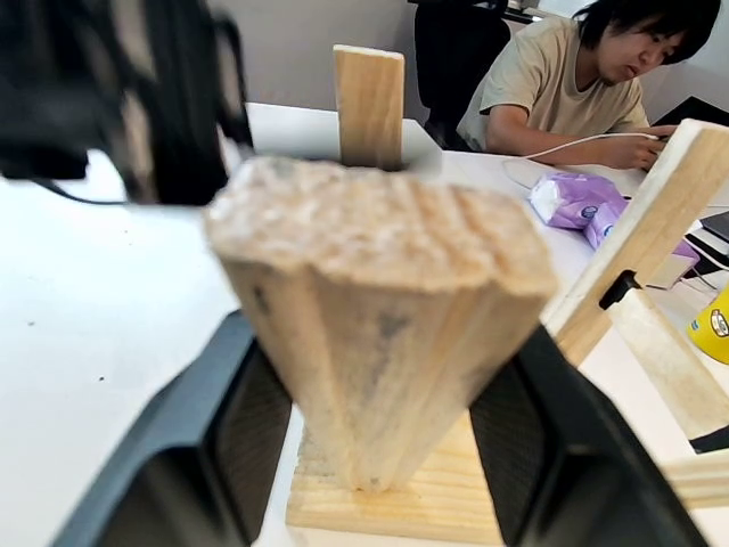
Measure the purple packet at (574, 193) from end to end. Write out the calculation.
Real size: about 11.3 cm
Edge pixels: (542, 218), (598, 175)
Apparent size = sqrt((598 - 542)^2 + (218 - 175)^2) = 71 px
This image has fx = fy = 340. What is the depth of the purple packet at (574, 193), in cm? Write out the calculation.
Depth = focal length * real size / apparent size = 340 * 11.3 / 71 = 54.1 cm
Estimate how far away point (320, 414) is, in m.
0.079
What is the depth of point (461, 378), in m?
0.066
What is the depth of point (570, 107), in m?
0.927
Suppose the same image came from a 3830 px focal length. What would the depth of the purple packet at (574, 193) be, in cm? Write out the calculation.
Depth = focal length * real size / apparent size = 3830 * 11.3 / 71 = 609.6 cm
